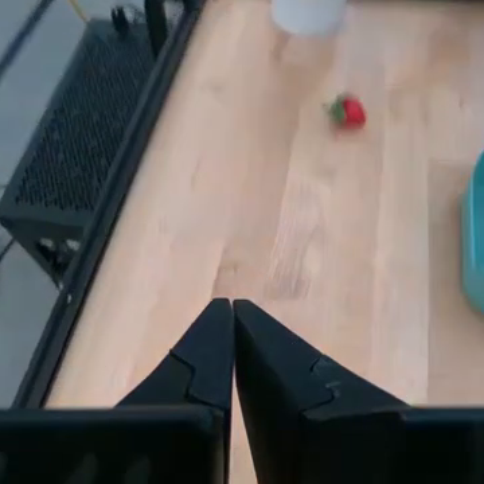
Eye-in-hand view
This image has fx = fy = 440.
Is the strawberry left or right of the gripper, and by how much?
right: 6.0 inches
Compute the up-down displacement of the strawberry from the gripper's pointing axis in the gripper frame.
up: 1.4 inches
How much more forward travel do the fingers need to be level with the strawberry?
~15.6 inches
